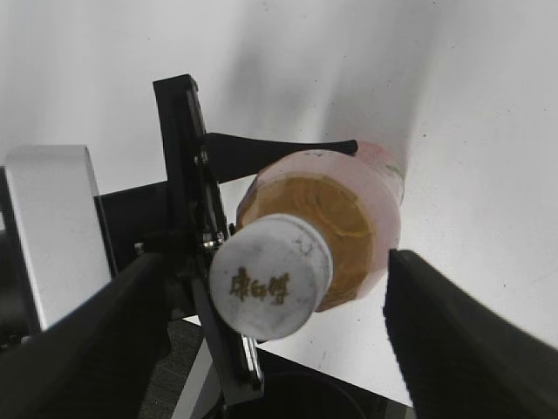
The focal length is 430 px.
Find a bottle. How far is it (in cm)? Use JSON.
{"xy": [277, 252], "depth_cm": 11.1}
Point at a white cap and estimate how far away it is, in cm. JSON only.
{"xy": [272, 271], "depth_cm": 11.1}
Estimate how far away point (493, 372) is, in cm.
6.6
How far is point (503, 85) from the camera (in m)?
0.286
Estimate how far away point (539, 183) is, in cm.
29.0
